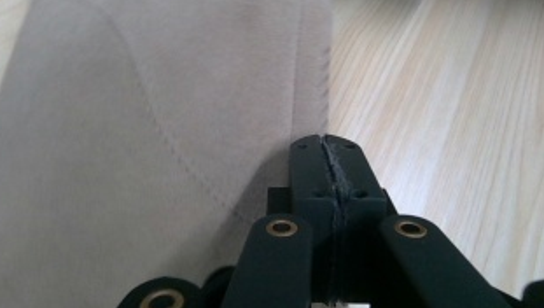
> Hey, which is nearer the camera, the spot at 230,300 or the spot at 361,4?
The spot at 230,300.
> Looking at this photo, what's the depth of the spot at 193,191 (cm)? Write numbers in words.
Ten centimetres.
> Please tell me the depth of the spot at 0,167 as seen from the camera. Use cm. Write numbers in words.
Ten centimetres.
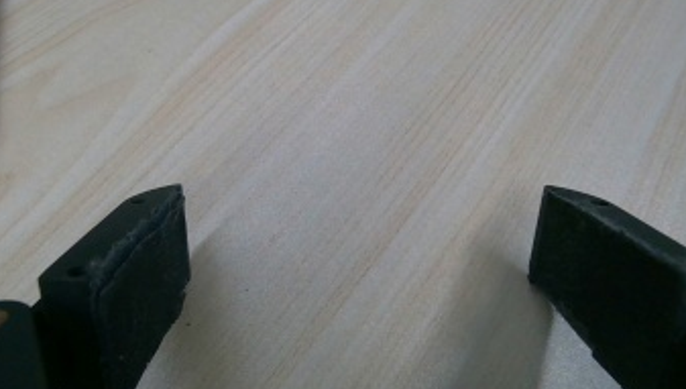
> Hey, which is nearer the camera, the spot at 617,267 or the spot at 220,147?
The spot at 617,267.
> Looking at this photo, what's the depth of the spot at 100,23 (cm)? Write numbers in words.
Fourteen centimetres.
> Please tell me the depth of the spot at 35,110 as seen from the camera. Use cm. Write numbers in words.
Twelve centimetres.
